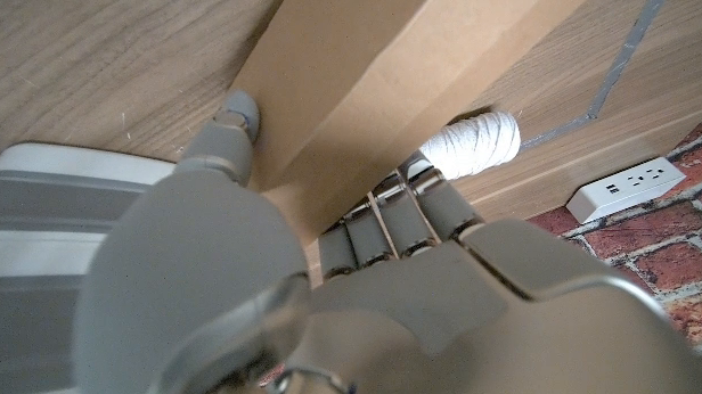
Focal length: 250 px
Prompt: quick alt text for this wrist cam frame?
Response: Gray robot hand gripping a brown cardboard piece

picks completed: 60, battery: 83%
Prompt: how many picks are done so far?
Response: 60 picks

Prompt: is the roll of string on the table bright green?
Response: No, the roll of string is white.

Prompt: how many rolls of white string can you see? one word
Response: One

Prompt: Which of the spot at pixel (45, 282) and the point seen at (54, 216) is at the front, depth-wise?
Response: The spot at pixel (45, 282).

